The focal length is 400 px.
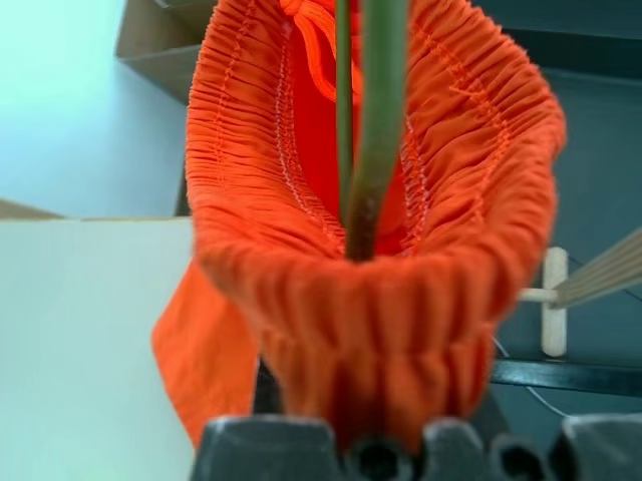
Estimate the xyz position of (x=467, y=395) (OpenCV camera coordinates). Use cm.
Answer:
(2.9, 3.0, 7.6)

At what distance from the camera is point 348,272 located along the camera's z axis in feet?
0.247

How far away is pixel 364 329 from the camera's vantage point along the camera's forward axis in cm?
7.6

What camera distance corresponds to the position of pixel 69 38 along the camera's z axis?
0.859m

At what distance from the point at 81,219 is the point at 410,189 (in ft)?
1.307

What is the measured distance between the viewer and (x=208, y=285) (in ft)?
0.893

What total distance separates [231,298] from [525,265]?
0.064 metres

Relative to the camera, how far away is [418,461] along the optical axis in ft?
0.204

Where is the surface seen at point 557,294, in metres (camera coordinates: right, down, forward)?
(0.498, 0.111, 0.811)

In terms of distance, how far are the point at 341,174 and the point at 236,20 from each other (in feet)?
0.233

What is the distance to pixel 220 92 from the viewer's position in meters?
0.149

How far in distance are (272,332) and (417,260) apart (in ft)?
0.113

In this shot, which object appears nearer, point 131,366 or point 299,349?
point 299,349

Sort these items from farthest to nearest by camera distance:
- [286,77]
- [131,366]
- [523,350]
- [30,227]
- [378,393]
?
[523,350] > [30,227] > [131,366] > [286,77] > [378,393]

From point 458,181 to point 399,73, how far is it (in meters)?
0.045

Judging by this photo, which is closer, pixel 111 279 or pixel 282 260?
pixel 282 260

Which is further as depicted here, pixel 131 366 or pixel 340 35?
pixel 131 366

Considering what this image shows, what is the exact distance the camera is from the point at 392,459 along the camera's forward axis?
0.199 feet

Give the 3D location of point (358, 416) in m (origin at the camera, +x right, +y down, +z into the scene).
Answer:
(0.008, 0.035, 0.078)

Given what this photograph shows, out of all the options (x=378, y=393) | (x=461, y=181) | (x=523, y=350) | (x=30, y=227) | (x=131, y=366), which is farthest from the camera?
(x=523, y=350)

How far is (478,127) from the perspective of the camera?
0.115 m

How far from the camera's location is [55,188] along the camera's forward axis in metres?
0.816
